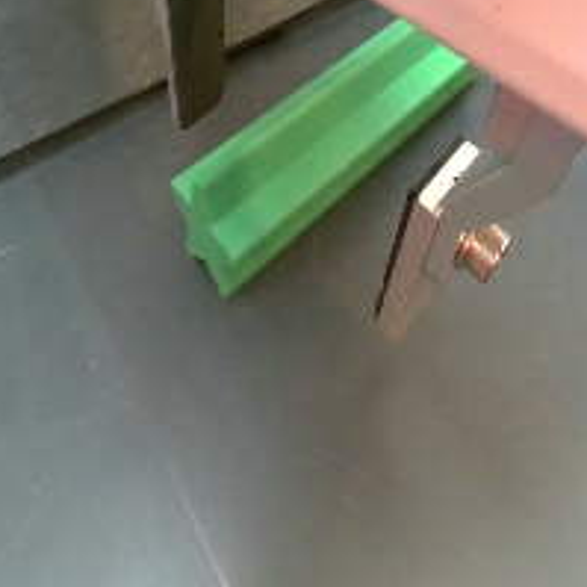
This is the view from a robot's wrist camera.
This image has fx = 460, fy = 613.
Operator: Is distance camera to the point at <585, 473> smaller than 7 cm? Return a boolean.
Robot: false
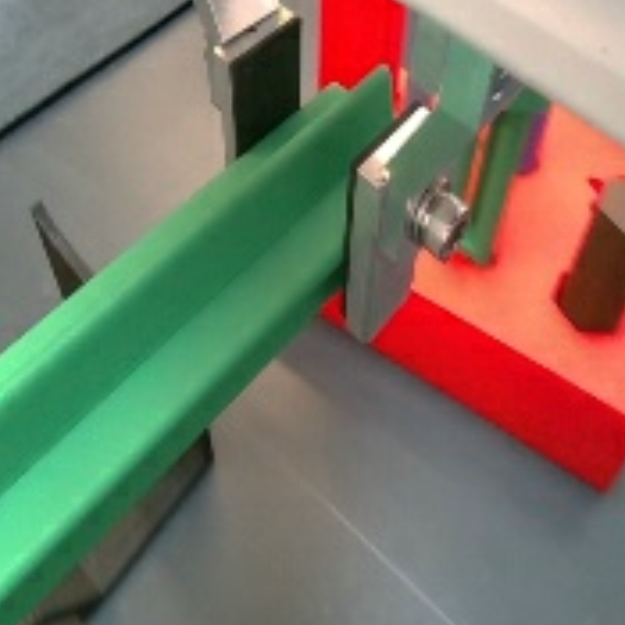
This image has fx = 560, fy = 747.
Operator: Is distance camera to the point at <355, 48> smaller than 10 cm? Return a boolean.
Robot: false
